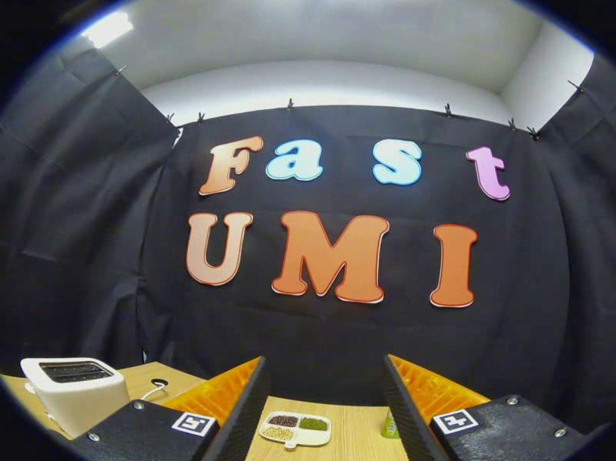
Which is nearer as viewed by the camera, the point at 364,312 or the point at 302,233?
the point at 364,312

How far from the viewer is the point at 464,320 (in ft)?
2.153

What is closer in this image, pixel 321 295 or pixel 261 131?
pixel 321 295

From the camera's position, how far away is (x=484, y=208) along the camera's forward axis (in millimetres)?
774

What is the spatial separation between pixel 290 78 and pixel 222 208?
115.7 centimetres

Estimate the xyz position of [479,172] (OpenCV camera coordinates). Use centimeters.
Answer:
(68.7, -29.4, 83.5)

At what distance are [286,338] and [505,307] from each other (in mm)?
773

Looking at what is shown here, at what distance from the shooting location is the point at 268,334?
2.533ft

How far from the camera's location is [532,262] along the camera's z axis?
662mm

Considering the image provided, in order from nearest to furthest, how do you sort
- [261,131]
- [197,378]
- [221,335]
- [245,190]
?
1. [197,378]
2. [221,335]
3. [245,190]
4. [261,131]

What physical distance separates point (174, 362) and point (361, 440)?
0.870m

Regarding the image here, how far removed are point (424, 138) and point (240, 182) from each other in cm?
80.8

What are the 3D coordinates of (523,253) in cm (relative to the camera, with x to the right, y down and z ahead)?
(79.5, 7.2, 68.2)

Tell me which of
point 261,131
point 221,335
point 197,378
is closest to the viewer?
point 197,378

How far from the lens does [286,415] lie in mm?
463

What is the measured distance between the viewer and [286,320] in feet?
2.541

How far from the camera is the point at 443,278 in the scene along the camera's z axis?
2.363 ft

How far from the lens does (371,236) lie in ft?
2.671

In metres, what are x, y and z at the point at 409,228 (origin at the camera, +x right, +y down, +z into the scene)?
(0.340, -0.011, 0.802)

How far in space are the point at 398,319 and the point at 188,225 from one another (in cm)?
93.5

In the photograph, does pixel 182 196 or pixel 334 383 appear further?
pixel 182 196

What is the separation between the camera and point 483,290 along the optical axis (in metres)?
0.677

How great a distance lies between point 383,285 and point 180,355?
89.1 cm
